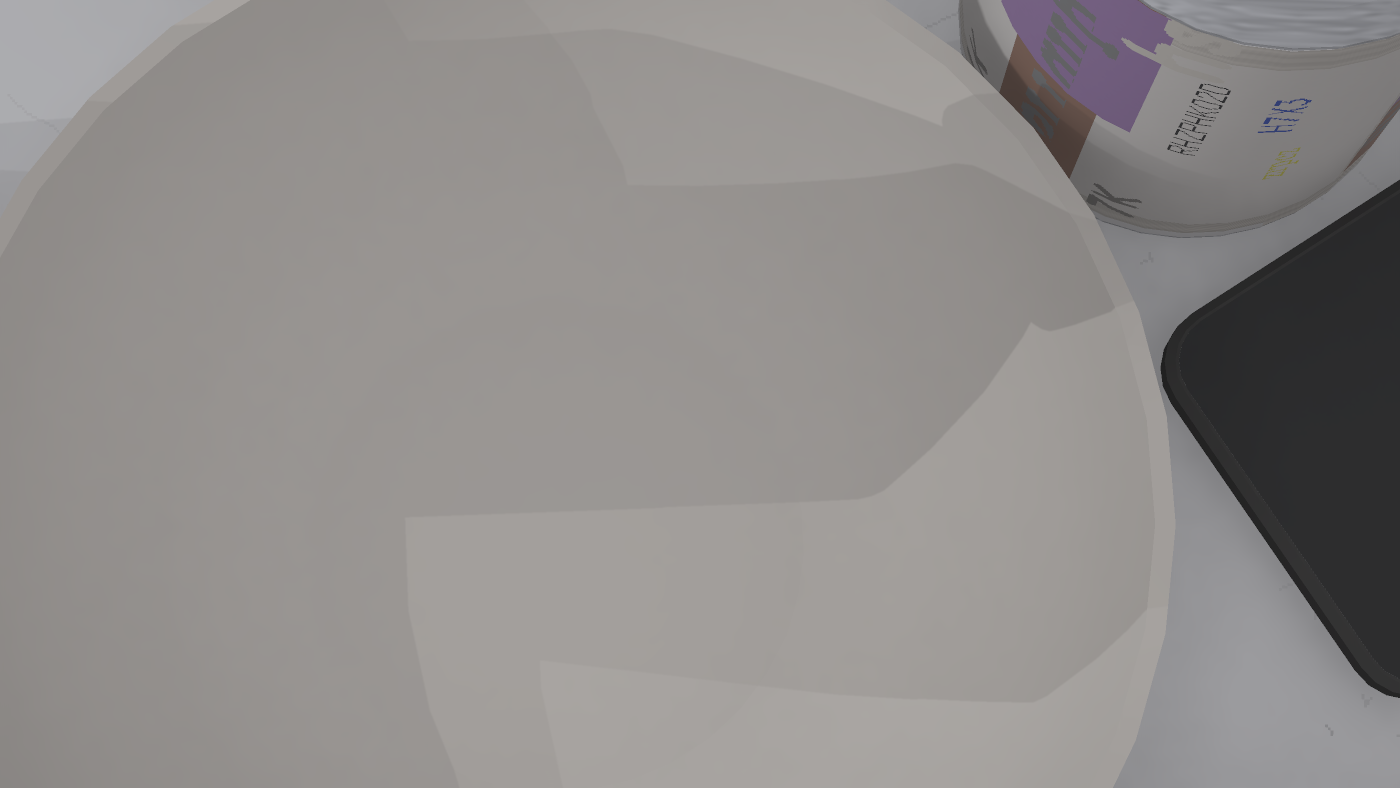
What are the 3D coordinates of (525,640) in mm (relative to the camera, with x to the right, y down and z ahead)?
(-28, 39, 496)

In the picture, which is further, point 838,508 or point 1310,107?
point 838,508

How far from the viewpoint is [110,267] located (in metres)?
0.48

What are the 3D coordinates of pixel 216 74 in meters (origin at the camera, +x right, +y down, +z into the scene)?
(-0.074, -0.049, 0.482)

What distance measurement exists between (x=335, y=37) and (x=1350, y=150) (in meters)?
0.16

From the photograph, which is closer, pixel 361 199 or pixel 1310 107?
pixel 1310 107

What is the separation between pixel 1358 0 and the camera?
1.330ft

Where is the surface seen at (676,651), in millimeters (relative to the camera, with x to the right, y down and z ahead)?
(-4, 41, 496)

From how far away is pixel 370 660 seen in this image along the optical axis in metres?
0.50

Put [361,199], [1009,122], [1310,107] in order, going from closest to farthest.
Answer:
1. [1310,107]
2. [1009,122]
3. [361,199]

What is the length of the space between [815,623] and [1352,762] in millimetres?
88

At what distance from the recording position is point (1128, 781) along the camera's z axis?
1.626ft

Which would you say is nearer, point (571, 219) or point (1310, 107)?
point (1310, 107)

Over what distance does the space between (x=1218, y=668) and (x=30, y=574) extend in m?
0.19

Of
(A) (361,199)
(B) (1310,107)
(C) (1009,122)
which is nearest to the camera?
(B) (1310,107)

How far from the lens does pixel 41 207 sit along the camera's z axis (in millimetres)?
472

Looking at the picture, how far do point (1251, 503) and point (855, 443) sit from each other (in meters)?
0.06

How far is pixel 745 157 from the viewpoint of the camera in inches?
19.66

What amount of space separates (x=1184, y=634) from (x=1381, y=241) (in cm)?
7.1

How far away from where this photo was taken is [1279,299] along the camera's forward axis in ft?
1.65

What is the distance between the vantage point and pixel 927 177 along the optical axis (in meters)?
0.49

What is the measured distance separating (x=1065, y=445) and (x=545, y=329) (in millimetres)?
87

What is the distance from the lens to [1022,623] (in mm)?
479
